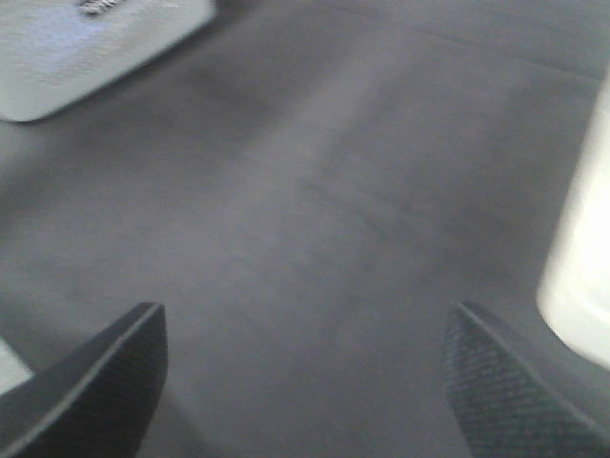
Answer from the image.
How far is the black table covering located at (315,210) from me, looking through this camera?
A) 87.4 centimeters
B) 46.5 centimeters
B)
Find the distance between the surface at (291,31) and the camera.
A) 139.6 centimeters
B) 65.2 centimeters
B)
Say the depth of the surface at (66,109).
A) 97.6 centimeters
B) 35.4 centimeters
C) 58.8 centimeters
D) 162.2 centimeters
C)
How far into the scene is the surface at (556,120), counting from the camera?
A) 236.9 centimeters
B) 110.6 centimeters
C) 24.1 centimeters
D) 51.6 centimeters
D)
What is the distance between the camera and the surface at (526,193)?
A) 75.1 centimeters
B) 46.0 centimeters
B)
